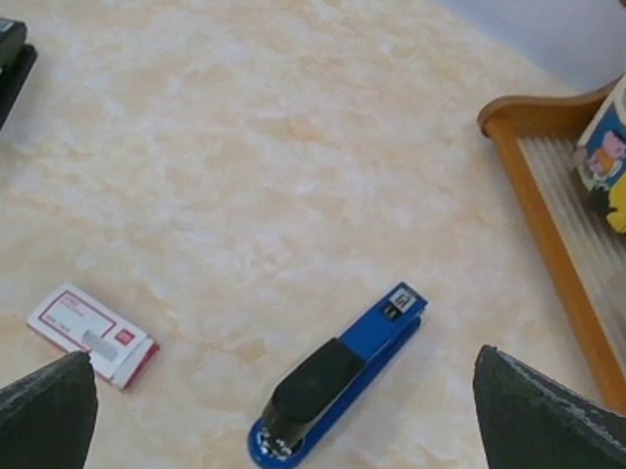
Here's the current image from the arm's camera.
camera range to the point at (256, 303) - 446 millimetres.
the point at (264, 417) / the point at (219, 145) distance - 249 millimetres.
the point at (219, 145) range from camera - 525 millimetres.
estimated depth of the point at (264, 417) - 355 millimetres.
greater camera distance (the point at (621, 36), the point at (251, 346)) - The point at (621, 36).
the point at (612, 271) range from camera - 489 millimetres.
measured depth of the point at (427, 194) - 528 millimetres.
